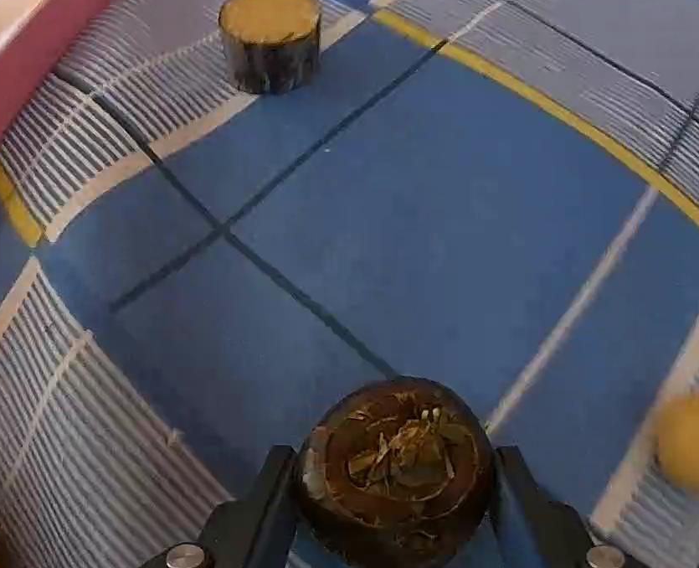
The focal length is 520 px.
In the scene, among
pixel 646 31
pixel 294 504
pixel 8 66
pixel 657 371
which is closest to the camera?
pixel 294 504

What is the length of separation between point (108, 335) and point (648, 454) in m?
0.15

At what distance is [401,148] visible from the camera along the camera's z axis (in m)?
0.16

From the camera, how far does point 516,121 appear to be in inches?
6.47

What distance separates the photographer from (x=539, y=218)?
0.15 meters

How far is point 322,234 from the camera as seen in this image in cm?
15.0

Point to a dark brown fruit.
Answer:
(395, 482)

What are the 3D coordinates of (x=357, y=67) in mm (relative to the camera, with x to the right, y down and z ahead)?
(2, -80, 179)

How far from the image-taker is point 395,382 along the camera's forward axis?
0.11 meters

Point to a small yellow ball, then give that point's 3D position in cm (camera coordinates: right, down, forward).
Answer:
(698, 436), at (8.7, 3.7, 10.3)

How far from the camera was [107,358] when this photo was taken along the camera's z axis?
134 millimetres

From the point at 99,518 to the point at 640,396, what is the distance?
0.15 m

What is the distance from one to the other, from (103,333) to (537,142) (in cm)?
14.9

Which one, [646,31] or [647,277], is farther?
[646,31]

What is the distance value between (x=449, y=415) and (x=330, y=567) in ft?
0.16

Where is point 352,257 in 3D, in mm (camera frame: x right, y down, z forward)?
(1, -7, 146)

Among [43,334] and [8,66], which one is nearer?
[43,334]

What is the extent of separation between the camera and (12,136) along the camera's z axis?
0.17m

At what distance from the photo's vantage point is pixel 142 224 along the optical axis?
0.15m

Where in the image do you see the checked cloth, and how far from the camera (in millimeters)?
(488, 207), 151 millimeters
